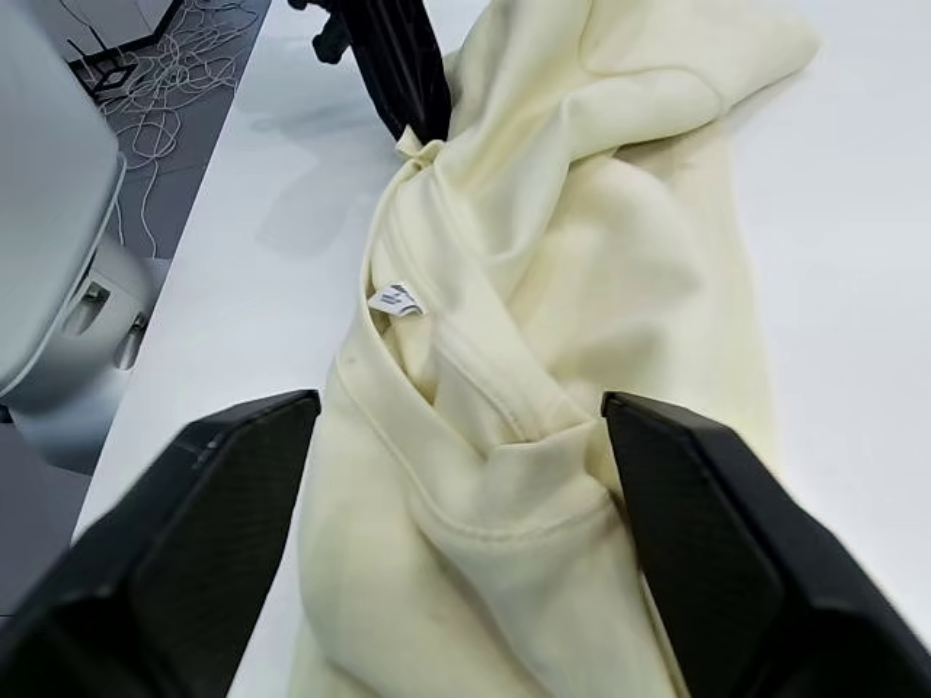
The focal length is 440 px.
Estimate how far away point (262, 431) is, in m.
0.075
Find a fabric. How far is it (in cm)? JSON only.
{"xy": [563, 239], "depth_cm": 14.4}
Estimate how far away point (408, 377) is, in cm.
11.9
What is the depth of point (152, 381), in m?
0.175
